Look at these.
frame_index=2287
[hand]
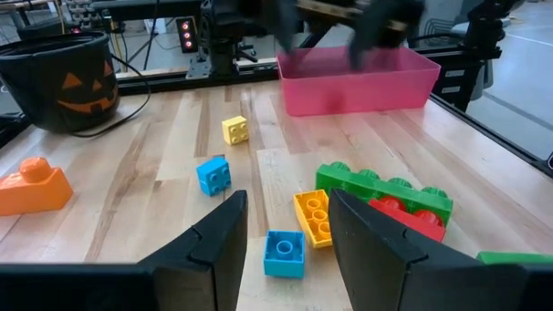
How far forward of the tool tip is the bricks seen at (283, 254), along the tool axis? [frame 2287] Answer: Around 0.093m forward.
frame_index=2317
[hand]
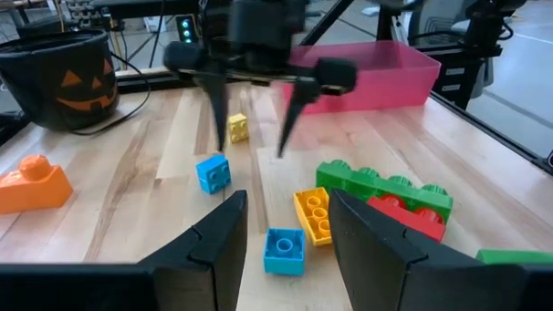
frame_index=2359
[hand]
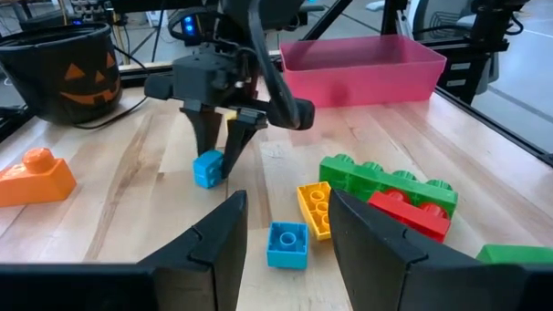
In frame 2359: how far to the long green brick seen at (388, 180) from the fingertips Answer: approx 0.200m
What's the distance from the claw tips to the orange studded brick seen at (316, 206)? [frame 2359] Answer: roughly 0.167m
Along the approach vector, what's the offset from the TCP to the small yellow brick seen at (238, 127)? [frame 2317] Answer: Estimated 0.311m.
